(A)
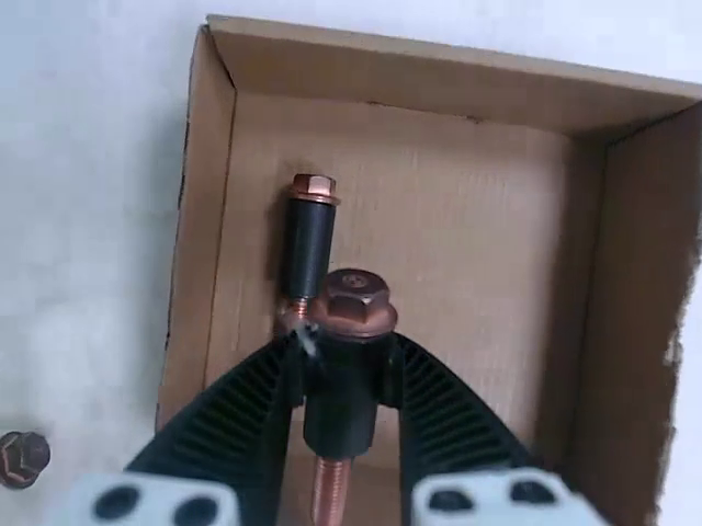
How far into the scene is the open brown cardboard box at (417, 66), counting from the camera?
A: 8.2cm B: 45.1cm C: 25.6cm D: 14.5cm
D
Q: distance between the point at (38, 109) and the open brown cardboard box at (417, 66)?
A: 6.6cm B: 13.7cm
B
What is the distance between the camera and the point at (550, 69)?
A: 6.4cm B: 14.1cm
B
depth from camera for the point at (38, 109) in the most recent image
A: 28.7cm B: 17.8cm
B
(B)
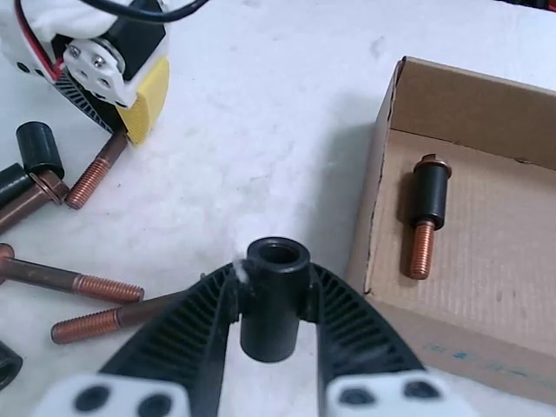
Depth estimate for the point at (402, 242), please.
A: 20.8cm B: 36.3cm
A
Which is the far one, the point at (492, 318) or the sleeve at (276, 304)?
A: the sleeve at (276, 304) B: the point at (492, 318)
B
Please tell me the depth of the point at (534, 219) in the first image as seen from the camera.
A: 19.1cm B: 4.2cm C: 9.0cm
A
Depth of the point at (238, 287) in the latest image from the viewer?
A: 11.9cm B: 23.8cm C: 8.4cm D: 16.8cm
A
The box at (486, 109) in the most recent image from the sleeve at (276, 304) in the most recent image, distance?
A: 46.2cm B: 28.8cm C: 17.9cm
C
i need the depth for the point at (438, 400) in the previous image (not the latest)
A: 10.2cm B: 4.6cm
A
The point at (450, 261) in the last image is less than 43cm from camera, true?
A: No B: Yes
B
